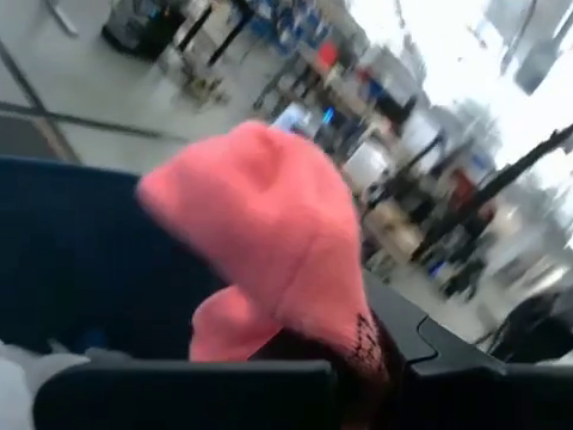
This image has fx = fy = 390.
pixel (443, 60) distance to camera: 160.4 inches
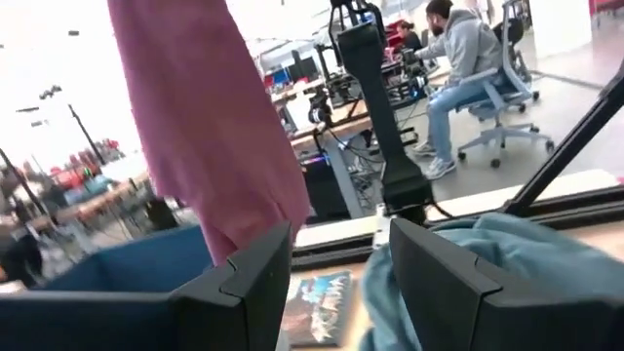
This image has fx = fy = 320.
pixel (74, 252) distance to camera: 125.2 inches
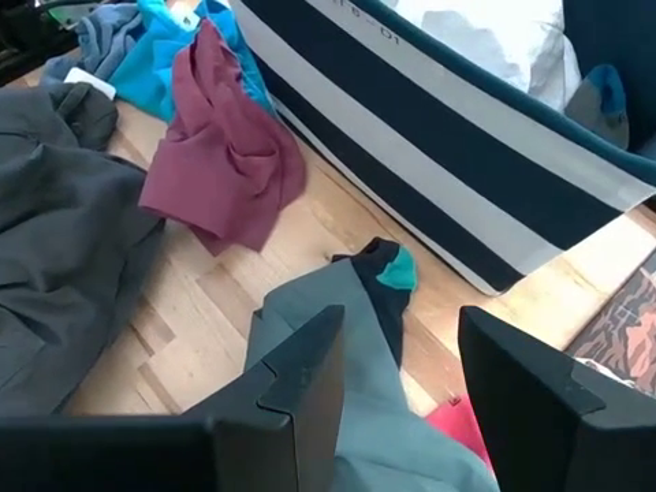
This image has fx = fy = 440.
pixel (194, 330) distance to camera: 16.5 inches
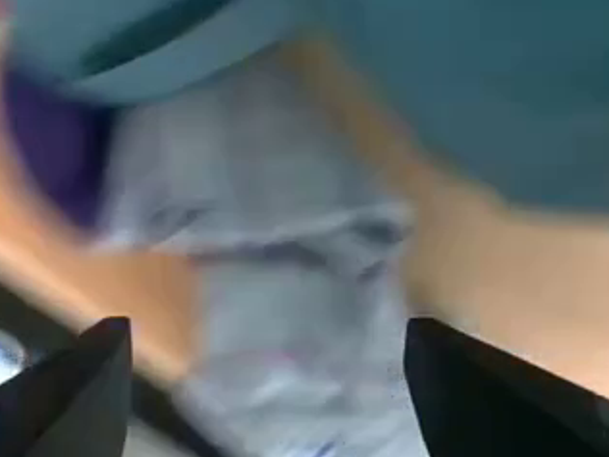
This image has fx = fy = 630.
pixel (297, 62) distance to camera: 5.3 inches
